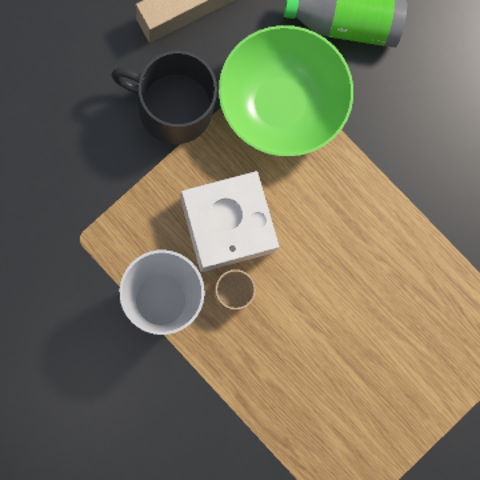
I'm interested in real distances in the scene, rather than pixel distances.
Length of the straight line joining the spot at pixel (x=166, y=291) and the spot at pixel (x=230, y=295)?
roughly 0.075 m
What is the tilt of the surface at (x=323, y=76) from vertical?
roughly 43 degrees
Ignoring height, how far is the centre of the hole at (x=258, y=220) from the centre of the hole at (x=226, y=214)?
roughly 0.037 m
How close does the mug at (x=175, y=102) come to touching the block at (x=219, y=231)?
roughly 0.063 m
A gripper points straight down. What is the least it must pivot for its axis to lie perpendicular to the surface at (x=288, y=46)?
roughly 56 degrees
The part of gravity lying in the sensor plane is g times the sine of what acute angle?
roughly 10 degrees
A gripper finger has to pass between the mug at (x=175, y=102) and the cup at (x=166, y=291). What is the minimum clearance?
roughly 0.144 m
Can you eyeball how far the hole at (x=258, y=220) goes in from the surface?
roughly 0.004 m
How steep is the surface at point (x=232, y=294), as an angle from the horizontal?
roughly 0 degrees
